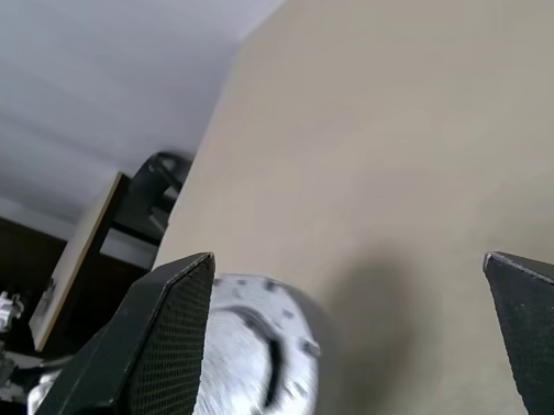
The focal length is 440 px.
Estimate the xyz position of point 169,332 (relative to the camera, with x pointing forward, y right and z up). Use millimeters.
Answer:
(72, -18, -21)

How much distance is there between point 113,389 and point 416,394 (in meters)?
0.170

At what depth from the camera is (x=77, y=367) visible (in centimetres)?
6.3

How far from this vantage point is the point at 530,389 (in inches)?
3.16

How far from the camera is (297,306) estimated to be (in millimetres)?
195

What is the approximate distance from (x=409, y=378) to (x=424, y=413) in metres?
0.017

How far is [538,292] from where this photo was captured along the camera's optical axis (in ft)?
0.248

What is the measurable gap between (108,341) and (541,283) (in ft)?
0.240

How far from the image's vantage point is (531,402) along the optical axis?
0.080m

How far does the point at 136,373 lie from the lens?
0.199 ft

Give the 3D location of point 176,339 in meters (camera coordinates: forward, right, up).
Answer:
(0.076, -0.017, -0.023)

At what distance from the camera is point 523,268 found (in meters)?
0.081

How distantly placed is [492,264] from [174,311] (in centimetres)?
7.0

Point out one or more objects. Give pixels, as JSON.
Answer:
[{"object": "lid", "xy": [245, 396]}]

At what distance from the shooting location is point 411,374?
0.648 feet
